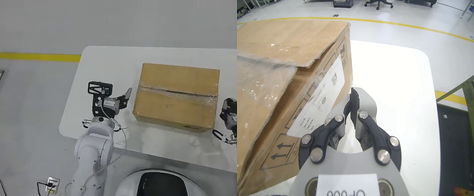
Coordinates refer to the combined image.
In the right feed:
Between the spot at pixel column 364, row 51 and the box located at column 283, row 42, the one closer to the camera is the box located at column 283, row 42.
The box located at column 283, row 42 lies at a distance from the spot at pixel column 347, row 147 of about 9 inches.
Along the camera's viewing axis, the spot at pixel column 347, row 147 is 8 inches out.
